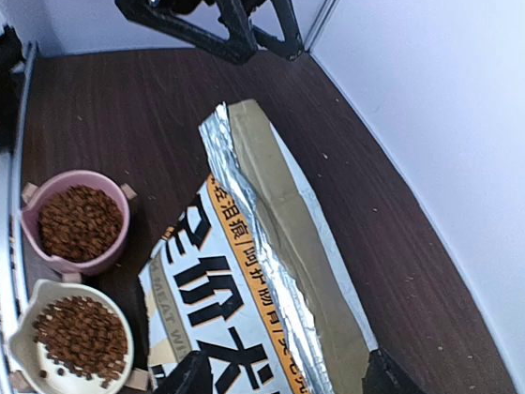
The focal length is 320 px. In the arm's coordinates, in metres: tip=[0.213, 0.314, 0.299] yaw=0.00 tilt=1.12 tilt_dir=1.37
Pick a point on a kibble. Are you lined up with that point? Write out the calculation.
Kibble: at (79, 219)
Spot straight below the gripper: (225, 384)
Error right in the picture ≈ -0.161 m
Error up in the picture ≈ 0.158 m
Picture right, in the arm's axes = (cos(yaw), sin(yaw)) = (cos(0.00), sin(0.00)) = (1.000, 0.000)
Picture up, in the arm's axes = (-sin(yaw), cos(yaw)) = (0.000, 1.000)
Move = error right × picture right + error up × picture up = -0.161 × (1.000, 0.000) + 0.158 × (0.000, 1.000) = (-0.161, 0.158) m
New position = tip + move = (0.213, 0.314) + (-0.161, 0.158) = (0.052, 0.472) m
Distance to move = √((-0.161)² + 0.158²) = 0.226 m
Lined up (within 0.02 m)? 0.226 ≥ 0.02, so no
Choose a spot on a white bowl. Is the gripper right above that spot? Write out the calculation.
White bowl: at (68, 390)
Spot straight below the gripper: (225, 384)
Error right in the picture ≈ -0.132 m
Error up in the picture ≈ -0.027 m
Picture right, in the arm's axes = (cos(yaw), sin(yaw)) = (cos(0.00), sin(0.00)) = (1.000, 0.000)
Picture up, in the arm's axes = (-sin(yaw), cos(yaw)) = (0.000, 1.000)
Move = error right × picture right + error up × picture up = -0.132 × (1.000, 0.000) + (-0.027) × (0.000, 1.000) = (-0.132, -0.027) m
New position = tip + move = (0.213, 0.314) + (-0.132, -0.027) = (0.081, 0.287) m
Distance to move = √((-0.132)² + (-0.027)²) = 0.135 m
Lined up (within 0.02 m)? 0.135 ≥ 0.02, so no
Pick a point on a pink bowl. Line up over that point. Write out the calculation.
Pink bowl: at (60, 183)
Spot straight below the gripper: (225, 384)
Error right in the picture ≈ -0.205 m
Error up in the picture ≈ 0.200 m
Picture right, in the arm's axes = (cos(yaw), sin(yaw)) = (cos(0.00), sin(0.00)) = (1.000, 0.000)
Picture up, in the arm's axes = (-sin(yaw), cos(yaw)) = (0.000, 1.000)
Move = error right × picture right + error up × picture up = -0.205 × (1.000, 0.000) + 0.200 × (0.000, 1.000) = (-0.205, 0.200) m
New position = tip + move = (0.213, 0.314) + (-0.205, 0.200) = (0.008, 0.514) m
Distance to move = √((-0.205)² + 0.200²) = 0.286 m
Lined up already (within 0.02 m)? 0.286 ≥ 0.02, so no
